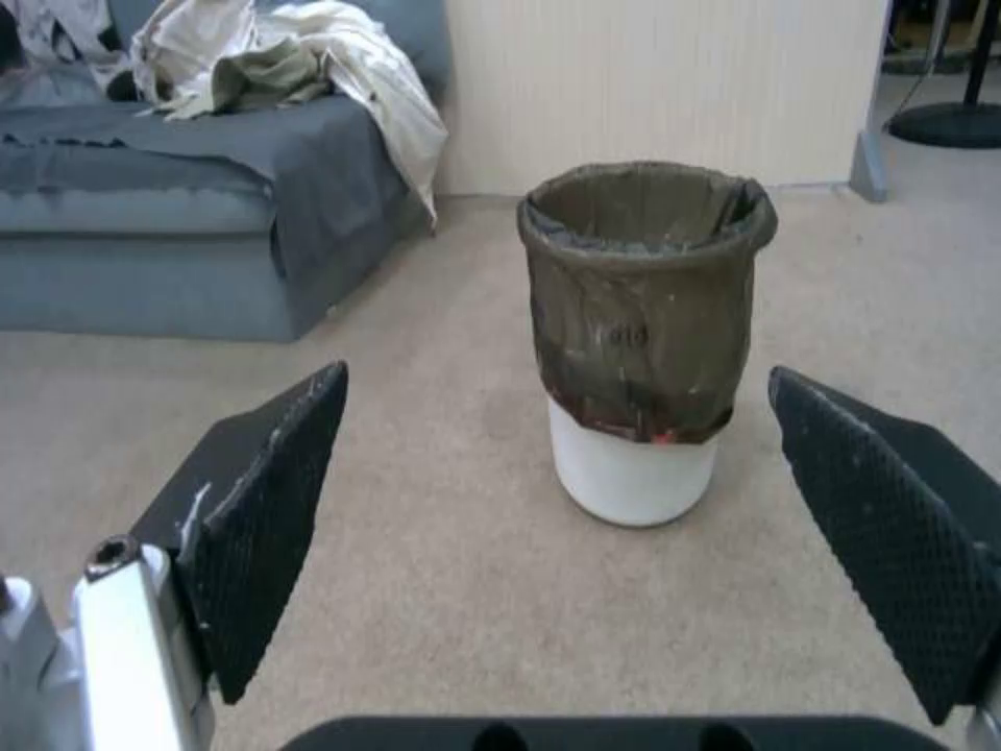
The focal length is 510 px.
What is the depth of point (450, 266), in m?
1.172
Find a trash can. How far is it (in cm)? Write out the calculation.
Position in the image: (624, 392)
Edges: (532, 316), (743, 365)
Span in pixels = sqrt((743 - 532)**2 + (365 - 316)**2) = 217 px
True span ~ 21.3 cm
Depth = focal length * true span / span in pixels = 510 * 21.3 / 217 = 50.1 cm
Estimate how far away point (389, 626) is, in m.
0.485
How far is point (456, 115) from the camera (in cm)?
146.5
